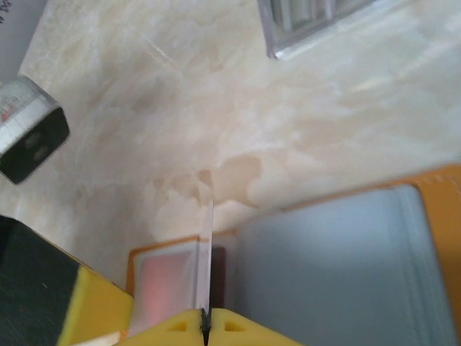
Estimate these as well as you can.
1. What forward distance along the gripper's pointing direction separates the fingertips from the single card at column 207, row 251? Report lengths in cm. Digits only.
5.5
